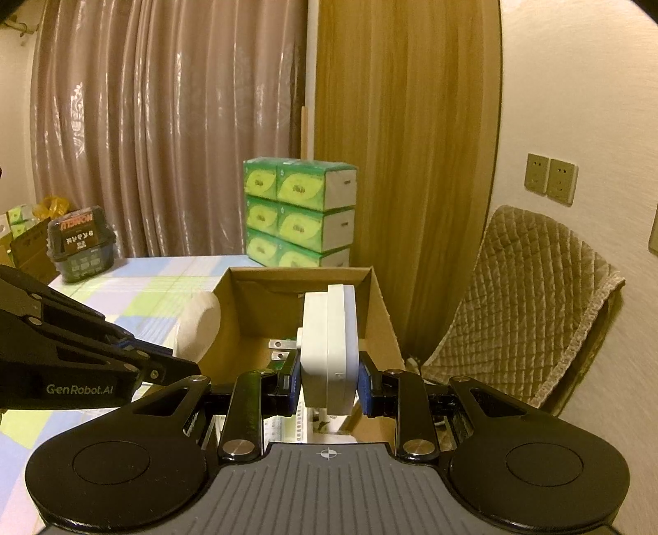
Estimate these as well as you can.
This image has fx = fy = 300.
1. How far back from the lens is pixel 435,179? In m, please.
Looks like 0.726 m.
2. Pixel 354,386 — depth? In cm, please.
The depth is 12.3 cm.
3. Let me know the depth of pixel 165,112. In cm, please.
123.8 cm from the camera.
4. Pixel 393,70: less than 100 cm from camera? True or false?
true
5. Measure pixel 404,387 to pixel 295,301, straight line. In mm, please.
About 369 mm, straight-line.
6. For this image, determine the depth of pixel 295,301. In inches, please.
Around 17.6 in.
